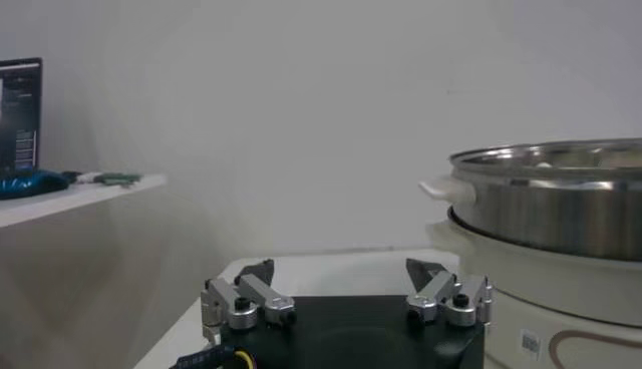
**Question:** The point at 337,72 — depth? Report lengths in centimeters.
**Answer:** It's about 67.0 cm away.

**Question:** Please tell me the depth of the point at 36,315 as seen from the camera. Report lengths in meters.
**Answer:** The point at 36,315 sits about 0.849 m away.

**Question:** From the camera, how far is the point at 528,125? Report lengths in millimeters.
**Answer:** About 649 mm from the camera.

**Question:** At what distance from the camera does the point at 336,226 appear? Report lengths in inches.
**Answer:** The point at 336,226 sits about 28.7 in away.

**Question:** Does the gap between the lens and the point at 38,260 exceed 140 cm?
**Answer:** No

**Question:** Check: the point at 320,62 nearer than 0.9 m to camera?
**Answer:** Yes

